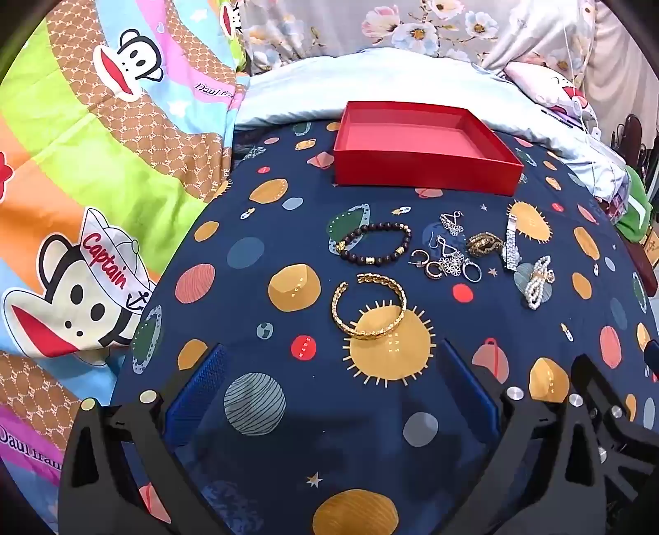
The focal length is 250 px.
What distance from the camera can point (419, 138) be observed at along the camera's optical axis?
0.38m

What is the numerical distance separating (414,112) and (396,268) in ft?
1.20

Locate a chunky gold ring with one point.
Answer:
(484,244)

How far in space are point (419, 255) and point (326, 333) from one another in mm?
112

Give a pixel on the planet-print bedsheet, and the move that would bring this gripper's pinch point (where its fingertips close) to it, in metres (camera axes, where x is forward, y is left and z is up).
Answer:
[255,247], offset (0.123, 0.076, 0.056)

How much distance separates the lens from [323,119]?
45.5 cm

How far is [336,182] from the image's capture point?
0.30 metres

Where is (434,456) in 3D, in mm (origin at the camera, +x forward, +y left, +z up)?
(122, -69, -124)

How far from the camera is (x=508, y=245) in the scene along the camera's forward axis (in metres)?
0.21

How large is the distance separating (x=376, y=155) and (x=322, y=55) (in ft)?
3.58

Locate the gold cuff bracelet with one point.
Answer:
(369, 307)

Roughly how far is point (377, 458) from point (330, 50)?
1.37 metres

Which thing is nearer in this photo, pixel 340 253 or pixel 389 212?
pixel 340 253

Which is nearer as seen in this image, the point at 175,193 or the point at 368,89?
the point at 175,193

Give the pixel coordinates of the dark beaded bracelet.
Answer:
(375,244)

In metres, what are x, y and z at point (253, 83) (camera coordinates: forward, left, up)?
(0.715, 0.278, 0.672)

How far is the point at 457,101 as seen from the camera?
0.45 meters

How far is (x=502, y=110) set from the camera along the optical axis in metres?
0.44

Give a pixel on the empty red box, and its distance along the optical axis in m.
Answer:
[424, 144], 0.364 m

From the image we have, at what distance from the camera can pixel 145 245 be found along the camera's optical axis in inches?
11.17

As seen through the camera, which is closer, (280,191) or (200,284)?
(200,284)

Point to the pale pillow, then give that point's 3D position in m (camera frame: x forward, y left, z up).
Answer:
[371, 78], at (0.597, -0.123, 0.564)

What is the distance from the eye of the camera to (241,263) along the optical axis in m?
0.24
